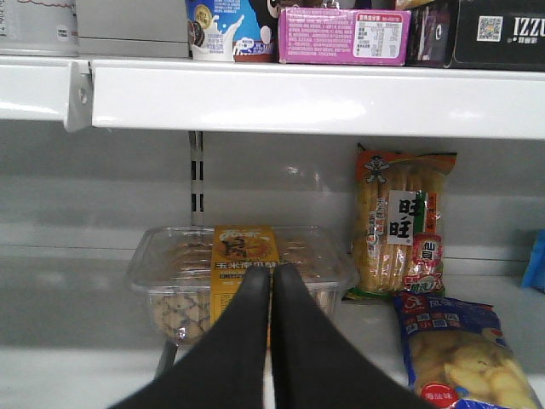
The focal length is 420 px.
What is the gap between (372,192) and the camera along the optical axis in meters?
0.557

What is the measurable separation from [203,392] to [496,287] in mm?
645

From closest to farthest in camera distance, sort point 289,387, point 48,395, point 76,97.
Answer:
point 289,387, point 76,97, point 48,395

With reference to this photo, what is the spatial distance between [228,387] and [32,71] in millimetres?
215

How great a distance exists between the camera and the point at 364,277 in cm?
55.6

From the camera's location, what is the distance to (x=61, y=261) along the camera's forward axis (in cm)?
63.1

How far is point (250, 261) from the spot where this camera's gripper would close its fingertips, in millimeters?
333

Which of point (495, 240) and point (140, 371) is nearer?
point (140, 371)

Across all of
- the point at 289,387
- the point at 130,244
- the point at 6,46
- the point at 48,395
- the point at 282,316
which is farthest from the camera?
the point at 130,244

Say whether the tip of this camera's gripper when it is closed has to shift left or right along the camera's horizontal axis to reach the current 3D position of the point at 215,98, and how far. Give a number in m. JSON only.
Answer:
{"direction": "left", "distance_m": 0.027}

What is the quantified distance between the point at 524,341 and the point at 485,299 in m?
0.090

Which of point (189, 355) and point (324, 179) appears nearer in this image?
point (189, 355)

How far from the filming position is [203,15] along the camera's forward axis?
31.4 centimetres

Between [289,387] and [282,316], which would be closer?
[289,387]

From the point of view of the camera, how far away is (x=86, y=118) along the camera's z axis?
0.228 meters

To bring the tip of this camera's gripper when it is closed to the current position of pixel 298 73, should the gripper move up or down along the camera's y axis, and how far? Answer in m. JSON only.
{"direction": "up", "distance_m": 0.085}

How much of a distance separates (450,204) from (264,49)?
41.3cm

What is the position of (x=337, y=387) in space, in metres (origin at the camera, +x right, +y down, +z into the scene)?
(0.010, 0.030, 0.063)

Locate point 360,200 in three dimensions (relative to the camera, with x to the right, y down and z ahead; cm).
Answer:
(12.0, 1.5, 56.9)

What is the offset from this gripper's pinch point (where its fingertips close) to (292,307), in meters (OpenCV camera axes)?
(0.004, -0.004, -0.029)

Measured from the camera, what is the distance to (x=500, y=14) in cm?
22.5

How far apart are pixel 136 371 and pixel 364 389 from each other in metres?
0.425

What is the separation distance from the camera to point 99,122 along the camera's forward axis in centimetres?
19.6

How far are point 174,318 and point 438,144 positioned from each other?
0.415 metres

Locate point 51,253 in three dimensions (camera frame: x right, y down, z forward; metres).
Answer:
(-0.332, 0.097, 0.633)

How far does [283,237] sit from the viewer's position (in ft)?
1.719

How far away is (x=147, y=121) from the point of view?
0.198m
